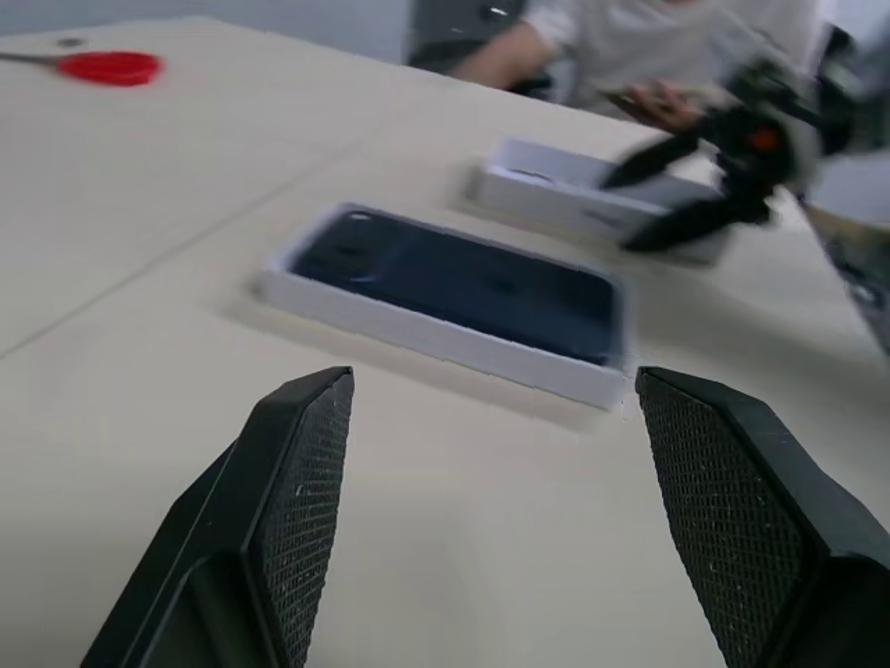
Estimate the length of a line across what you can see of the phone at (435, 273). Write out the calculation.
Real size ≈ 15.2 cm
Edge pixels: (315, 238), (621, 327)
Size in the image = √((621 - 315)² + (327 - 238)²) = 319 px
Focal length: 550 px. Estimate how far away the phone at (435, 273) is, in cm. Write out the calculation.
Distance = focal length × real size / size in the image = 550 × 15.2 / 319 = 26.2 cm
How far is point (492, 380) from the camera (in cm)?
24.1
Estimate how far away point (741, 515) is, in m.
0.068
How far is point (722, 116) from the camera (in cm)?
32.3
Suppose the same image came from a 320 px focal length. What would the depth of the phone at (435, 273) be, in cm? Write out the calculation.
Distance = focal length × real size / size in the image = 320 × 15.2 / 319 = 15.2 cm
